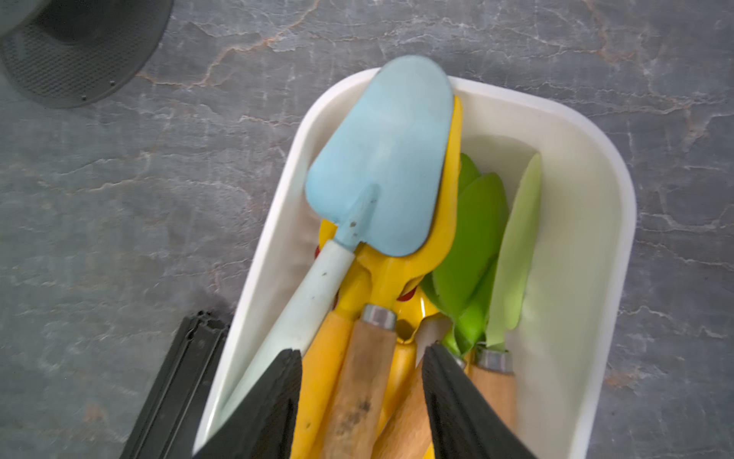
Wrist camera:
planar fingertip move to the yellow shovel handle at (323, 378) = Left 0.7 in / down 1.2 in
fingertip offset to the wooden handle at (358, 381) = Left 0.1 in / down 0.9 in / forward 0.4 in
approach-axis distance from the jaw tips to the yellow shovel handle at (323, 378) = 0.6 in
